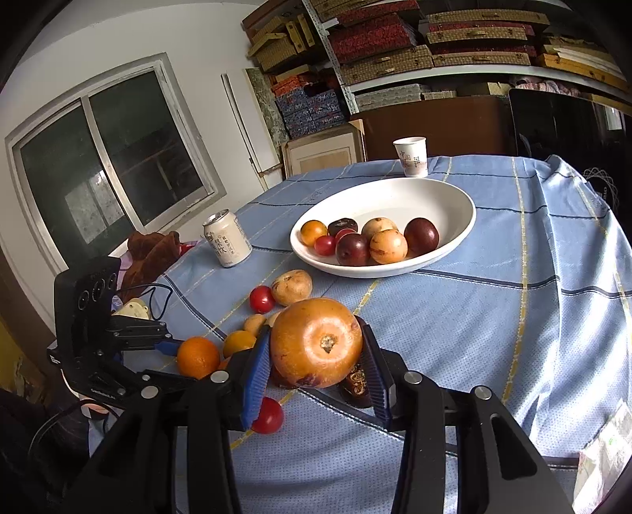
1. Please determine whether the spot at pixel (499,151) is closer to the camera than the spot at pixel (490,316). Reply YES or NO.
NO
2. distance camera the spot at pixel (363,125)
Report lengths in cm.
~122.8 centimetres
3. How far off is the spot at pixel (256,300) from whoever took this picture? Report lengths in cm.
~26.8 centimetres
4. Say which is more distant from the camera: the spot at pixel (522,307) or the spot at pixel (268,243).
the spot at pixel (268,243)
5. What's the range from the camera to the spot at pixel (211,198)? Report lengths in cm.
~142.4 centimetres
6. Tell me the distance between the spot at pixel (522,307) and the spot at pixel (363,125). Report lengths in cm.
~138.4 centimetres
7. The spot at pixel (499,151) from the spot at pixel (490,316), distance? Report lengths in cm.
~117.7 centimetres
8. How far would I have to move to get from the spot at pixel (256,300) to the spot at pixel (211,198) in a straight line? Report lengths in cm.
~140.3 centimetres
